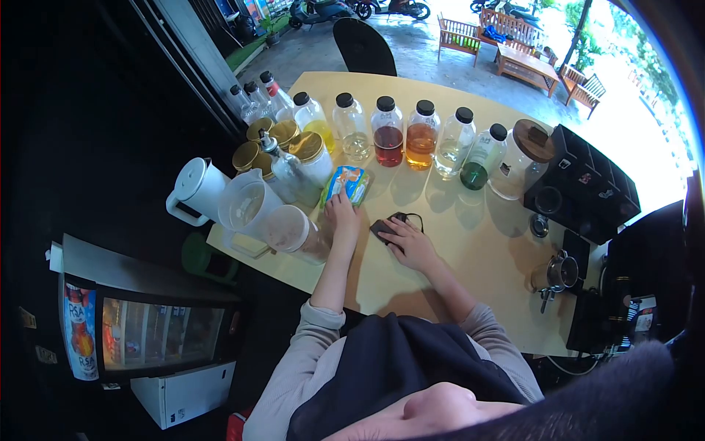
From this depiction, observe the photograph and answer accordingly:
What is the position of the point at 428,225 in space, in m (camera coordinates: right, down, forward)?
(0.191, -0.006, 0.581)

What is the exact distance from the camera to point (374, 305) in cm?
53.8

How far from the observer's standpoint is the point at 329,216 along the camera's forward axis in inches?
21.50

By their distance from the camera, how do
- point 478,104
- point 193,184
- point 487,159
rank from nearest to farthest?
point 193,184 < point 487,159 < point 478,104

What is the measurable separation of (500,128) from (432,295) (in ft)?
1.383

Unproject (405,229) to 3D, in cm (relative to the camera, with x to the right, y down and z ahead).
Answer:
(11.9, 0.6, 54.5)

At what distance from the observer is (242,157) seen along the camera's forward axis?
20.76 inches

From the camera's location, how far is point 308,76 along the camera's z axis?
0.850 meters

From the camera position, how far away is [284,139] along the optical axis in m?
0.530

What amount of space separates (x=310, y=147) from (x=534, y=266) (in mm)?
692

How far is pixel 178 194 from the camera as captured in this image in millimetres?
456

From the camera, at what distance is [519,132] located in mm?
396

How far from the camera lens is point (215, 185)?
506mm

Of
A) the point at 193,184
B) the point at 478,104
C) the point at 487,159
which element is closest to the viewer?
the point at 193,184

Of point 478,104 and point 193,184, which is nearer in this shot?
point 193,184

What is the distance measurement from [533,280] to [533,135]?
0.389 m

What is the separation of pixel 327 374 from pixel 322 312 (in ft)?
0.632

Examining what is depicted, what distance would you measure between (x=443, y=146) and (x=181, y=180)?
2.348 feet

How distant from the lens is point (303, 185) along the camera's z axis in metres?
0.614

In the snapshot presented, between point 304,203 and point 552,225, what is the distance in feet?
2.555

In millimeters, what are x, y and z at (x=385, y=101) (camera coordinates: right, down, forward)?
(62, -280, 443)

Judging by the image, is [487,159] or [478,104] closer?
[487,159]
